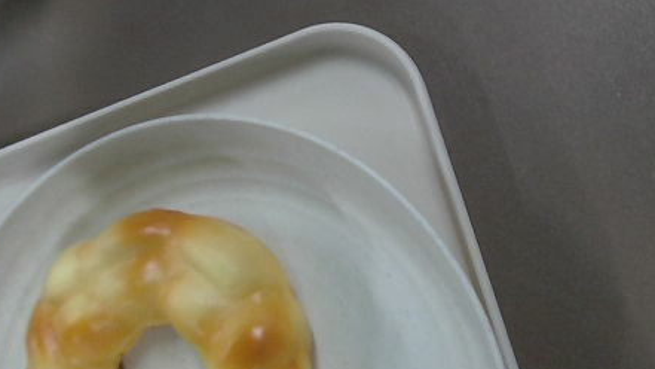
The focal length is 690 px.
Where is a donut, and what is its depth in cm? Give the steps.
Location: (162, 267)
Edges: (27, 347), (311, 347)
Size in pixels = 311 − 27 = 284 px
Physical size ≈ 9.4 cm
Distance = focal length × physical size ÷ size in pixels = 690 × 9.4 ÷ 284 = 22.8 cm
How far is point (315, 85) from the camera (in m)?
0.247
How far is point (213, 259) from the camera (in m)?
0.221
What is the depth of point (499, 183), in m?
0.225
